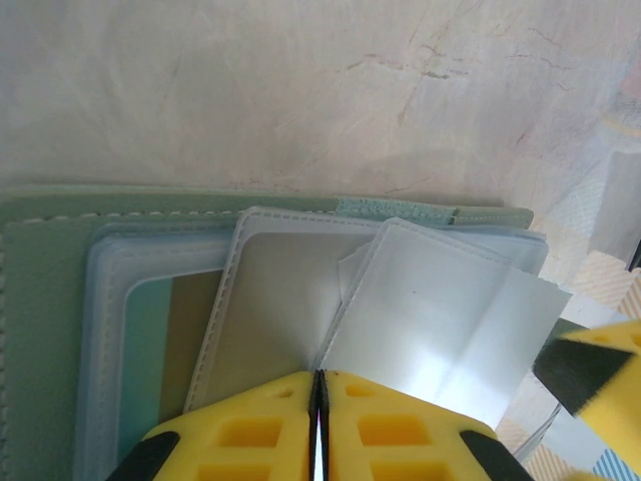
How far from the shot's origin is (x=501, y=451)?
2.24 inches

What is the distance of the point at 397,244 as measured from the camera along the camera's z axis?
97mm

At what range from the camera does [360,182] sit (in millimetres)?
87

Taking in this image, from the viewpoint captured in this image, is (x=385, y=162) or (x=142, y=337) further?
(x=385, y=162)

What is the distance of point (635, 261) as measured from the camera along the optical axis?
422mm

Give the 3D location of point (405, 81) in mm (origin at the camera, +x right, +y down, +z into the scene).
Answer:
(19, -34, 82)

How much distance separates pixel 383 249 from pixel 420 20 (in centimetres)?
4.9

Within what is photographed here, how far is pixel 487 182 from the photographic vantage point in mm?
126

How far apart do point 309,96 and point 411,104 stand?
29 mm

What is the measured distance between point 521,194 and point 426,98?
3.18 inches

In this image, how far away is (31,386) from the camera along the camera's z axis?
0.055 metres

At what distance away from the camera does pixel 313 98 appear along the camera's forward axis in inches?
2.75

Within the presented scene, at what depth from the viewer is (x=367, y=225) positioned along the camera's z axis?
89 mm

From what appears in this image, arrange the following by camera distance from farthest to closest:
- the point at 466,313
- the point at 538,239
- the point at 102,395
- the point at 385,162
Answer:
the point at 538,239, the point at 466,313, the point at 385,162, the point at 102,395

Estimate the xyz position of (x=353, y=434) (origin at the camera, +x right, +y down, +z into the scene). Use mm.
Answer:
(6, 31, 62)

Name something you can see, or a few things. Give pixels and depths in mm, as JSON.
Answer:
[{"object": "worktop", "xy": [300, 90], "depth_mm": 67}]

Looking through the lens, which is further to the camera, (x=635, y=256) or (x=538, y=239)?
(x=635, y=256)
